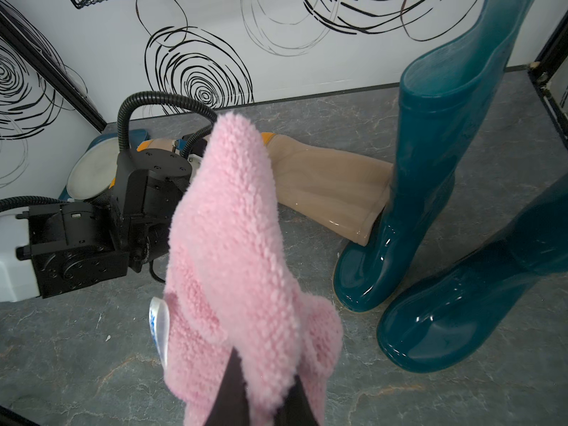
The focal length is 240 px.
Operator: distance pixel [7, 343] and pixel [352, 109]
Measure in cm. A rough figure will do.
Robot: 88 cm
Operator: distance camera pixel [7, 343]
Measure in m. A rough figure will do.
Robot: 0.44 m
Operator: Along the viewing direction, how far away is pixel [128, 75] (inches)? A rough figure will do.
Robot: 26 in
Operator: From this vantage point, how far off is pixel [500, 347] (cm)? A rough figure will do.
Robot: 32 cm
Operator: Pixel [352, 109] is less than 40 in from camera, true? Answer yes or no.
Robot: yes
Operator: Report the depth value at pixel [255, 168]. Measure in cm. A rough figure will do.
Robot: 8 cm
